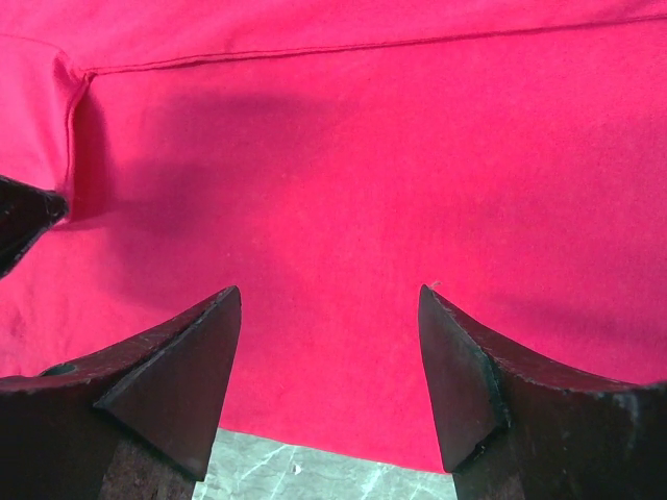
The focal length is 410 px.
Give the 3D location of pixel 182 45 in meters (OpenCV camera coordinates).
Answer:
(-0.103, -0.132, 0.263)

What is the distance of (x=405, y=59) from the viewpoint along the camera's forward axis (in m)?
0.231

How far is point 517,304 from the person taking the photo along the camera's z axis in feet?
0.731

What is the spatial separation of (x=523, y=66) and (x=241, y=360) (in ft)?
0.802

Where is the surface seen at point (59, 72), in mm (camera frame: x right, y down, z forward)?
(-198, -124, 285)

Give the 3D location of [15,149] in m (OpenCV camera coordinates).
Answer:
(-0.253, -0.076, 0.314)

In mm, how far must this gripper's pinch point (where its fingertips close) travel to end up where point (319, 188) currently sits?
115

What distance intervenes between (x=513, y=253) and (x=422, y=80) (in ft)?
0.356

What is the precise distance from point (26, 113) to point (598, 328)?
406 mm

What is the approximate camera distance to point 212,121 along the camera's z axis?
10.50 inches

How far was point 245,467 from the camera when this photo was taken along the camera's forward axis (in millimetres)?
280

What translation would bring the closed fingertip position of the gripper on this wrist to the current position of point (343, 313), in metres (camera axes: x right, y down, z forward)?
(0.006, 0.022, 0.103)

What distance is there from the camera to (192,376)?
0.104m

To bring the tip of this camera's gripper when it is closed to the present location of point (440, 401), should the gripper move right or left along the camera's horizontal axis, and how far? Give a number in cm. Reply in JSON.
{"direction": "right", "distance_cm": 3.3}

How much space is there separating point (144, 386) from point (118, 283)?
0.251 metres

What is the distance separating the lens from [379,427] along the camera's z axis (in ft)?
0.822

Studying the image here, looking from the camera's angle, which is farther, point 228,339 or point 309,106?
point 309,106

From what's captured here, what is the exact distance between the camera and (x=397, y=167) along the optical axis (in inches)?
9.30

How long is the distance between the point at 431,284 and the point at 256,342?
120 mm

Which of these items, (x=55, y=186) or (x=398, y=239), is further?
(x=55, y=186)

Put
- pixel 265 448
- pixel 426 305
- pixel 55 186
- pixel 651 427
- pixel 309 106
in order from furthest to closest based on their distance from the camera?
pixel 55 186 → pixel 265 448 → pixel 309 106 → pixel 426 305 → pixel 651 427

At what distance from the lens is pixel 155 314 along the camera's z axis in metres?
0.290

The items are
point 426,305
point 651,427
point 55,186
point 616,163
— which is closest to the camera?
point 651,427

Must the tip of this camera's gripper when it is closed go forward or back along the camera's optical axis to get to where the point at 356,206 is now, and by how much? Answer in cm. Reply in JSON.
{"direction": "forward", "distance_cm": 9.5}

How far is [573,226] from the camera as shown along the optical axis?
0.697 ft

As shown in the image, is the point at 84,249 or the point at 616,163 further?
the point at 84,249

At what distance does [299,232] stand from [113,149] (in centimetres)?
15.4
